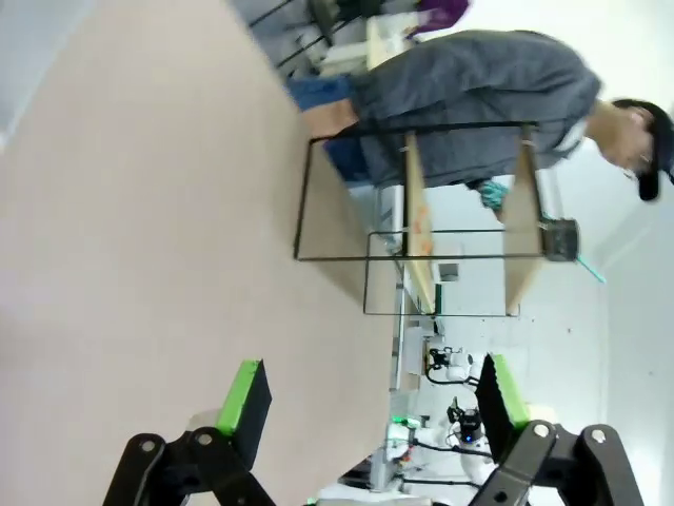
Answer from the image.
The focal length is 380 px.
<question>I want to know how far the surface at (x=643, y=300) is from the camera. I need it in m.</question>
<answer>2.36 m.</answer>
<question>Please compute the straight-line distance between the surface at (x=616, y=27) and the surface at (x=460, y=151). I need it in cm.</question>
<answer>197 cm.</answer>
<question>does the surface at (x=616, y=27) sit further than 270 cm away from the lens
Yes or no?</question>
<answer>No.</answer>
